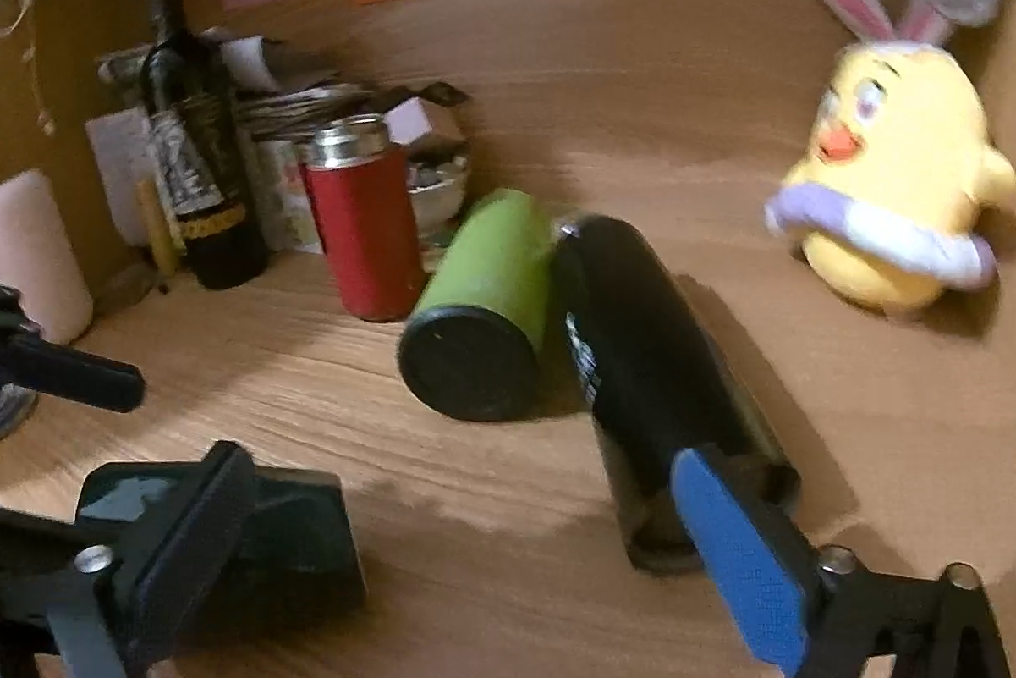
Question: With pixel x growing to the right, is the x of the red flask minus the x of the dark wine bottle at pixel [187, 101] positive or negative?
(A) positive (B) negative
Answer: (A) positive

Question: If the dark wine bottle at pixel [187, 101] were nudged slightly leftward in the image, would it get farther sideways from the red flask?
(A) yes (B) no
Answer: (A) yes

